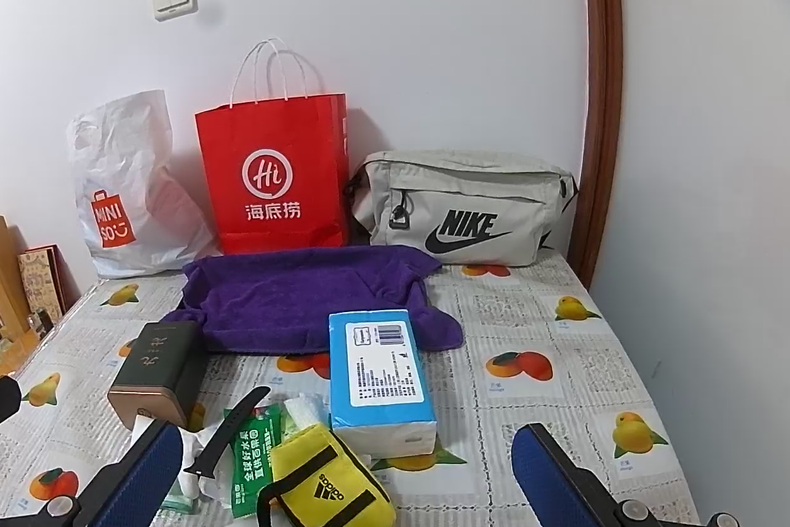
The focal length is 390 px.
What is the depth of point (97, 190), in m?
0.527
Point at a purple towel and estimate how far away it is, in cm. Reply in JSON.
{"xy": [253, 303], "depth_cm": 55.2}
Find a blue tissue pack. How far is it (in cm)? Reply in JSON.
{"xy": [379, 400], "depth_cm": 32.5}
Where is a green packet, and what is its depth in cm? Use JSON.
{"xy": [261, 431], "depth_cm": 33.3}
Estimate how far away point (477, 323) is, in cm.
49.9
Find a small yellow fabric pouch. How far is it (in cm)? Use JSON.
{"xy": [341, 514], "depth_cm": 26.3}
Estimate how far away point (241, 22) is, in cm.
53.8
